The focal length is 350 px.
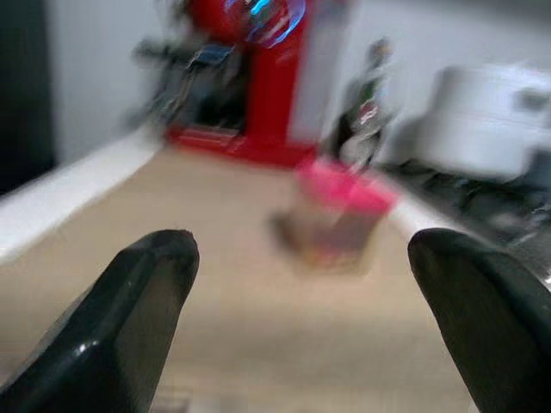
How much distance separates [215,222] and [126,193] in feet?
0.35

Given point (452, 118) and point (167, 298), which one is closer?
point (167, 298)

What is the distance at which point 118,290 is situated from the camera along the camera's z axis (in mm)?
63

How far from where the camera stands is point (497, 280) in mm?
67

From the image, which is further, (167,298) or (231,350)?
(231,350)

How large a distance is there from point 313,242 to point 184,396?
0.455ft

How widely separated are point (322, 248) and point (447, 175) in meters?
0.47

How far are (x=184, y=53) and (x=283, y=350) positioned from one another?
494 mm

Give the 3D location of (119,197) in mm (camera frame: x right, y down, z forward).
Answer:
(-160, -10, 349)

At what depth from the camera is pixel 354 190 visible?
0.27 meters

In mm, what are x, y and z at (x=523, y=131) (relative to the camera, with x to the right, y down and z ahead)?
(392, -123, 561)

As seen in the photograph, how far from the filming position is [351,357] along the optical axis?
24.2 cm

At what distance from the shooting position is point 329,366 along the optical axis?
0.24m

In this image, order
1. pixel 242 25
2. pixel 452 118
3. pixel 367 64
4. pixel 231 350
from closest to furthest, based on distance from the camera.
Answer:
1. pixel 231 350
2. pixel 242 25
3. pixel 452 118
4. pixel 367 64

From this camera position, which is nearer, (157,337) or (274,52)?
(157,337)

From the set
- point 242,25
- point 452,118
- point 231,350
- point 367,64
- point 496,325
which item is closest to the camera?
point 496,325

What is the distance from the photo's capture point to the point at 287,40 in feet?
1.65

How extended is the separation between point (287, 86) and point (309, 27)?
3.40 inches

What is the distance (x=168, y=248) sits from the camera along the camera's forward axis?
0.267ft

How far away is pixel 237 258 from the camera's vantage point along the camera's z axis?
271 mm

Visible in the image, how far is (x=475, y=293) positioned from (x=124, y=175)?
0.41 metres

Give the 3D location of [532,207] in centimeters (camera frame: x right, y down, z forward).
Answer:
(36.5, 0.0, 50.2)

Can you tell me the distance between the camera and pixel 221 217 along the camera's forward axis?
0.34m
